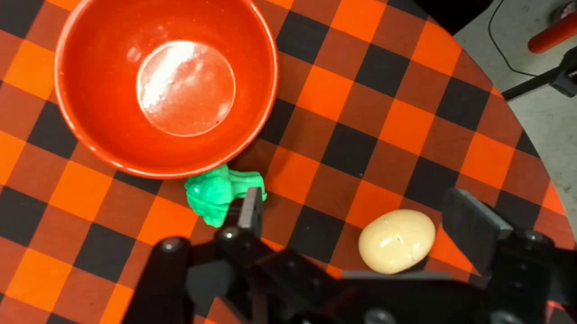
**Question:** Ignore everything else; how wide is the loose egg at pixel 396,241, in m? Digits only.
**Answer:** 0.044

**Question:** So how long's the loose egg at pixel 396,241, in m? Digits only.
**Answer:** 0.063

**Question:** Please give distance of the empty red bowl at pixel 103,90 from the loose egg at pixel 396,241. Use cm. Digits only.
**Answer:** 26.3

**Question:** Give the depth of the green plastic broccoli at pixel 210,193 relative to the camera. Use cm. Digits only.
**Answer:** 24.3

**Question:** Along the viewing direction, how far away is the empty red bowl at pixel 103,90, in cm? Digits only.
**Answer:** 27.1

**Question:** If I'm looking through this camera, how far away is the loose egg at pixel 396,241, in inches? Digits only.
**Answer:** 9.8

